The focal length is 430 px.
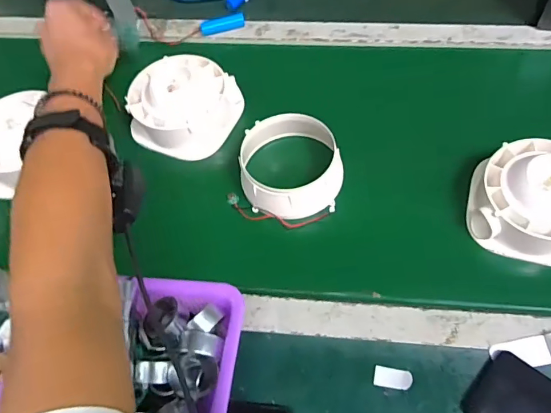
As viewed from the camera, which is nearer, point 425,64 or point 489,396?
point 489,396

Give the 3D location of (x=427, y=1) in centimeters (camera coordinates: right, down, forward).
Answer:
(26.0, -34.5, 73.2)

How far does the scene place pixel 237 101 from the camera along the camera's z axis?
618 millimetres

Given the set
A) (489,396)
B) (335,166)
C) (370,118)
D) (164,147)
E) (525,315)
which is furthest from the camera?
(370,118)

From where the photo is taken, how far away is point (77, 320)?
27.6 centimetres

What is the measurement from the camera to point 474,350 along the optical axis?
1.329 ft

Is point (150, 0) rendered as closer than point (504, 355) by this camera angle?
No

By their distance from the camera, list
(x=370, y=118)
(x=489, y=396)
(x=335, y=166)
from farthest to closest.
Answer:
(x=370, y=118)
(x=335, y=166)
(x=489, y=396)

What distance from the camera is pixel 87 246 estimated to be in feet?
1.013

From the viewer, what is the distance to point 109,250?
13.15 inches

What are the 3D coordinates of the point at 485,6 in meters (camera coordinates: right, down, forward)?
(0.362, -0.342, 0.734)

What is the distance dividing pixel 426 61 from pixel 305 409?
0.605 metres

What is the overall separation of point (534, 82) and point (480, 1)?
16.6 cm

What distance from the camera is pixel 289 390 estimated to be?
0.413 meters

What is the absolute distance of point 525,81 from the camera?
2.351ft

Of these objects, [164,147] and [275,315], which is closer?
[275,315]

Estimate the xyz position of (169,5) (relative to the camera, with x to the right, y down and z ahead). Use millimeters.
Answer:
(-166, -321, 737)

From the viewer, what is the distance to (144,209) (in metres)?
0.566

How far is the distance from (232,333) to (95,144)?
0.201 meters

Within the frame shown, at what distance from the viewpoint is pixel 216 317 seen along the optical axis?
0.393 meters

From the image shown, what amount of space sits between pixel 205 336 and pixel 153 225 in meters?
0.228

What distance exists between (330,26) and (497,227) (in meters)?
0.403

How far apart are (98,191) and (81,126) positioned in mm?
66
